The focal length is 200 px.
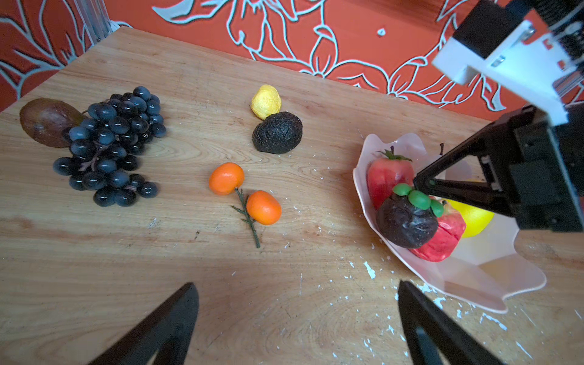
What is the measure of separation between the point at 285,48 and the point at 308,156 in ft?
1.014

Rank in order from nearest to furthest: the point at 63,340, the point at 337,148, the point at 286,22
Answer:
1. the point at 63,340
2. the point at 337,148
3. the point at 286,22

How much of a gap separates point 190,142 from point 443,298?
15.89 inches

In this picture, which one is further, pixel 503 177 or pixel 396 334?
pixel 396 334

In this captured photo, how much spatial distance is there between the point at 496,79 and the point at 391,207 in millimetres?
131

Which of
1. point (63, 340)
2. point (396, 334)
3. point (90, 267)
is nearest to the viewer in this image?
point (63, 340)

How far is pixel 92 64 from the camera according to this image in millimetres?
359

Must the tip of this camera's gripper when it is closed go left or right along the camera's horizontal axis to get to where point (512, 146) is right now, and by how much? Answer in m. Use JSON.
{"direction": "right", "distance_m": 0.152}

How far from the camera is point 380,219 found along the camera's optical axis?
23.5cm

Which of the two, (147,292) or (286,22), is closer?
(147,292)

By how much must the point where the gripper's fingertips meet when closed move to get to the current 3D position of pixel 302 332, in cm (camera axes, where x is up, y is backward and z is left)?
(-9.5, -10.9, -0.6)

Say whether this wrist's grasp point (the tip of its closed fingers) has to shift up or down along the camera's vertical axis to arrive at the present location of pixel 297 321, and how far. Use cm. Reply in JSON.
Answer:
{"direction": "down", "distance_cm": 8.7}

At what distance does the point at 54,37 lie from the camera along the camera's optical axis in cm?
37.7

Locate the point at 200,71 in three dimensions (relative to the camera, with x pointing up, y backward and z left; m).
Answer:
(0.205, -0.432, 0.203)

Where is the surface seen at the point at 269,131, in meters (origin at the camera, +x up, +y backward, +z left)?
(0.062, -0.305, 0.041)

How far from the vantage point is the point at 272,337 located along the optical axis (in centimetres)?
19.4

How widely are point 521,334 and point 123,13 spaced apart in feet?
2.837

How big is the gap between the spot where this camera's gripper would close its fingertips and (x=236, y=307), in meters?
0.142

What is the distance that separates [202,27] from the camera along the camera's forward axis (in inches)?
18.58

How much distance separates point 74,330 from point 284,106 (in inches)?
15.83

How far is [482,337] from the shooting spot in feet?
0.802

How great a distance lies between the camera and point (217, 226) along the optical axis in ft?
0.804

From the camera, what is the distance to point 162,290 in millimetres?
194

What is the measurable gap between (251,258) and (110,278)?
0.423 ft

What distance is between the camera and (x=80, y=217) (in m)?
0.213

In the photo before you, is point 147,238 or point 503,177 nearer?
point 503,177

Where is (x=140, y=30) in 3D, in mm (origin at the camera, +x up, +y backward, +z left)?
(309, -467, 358)
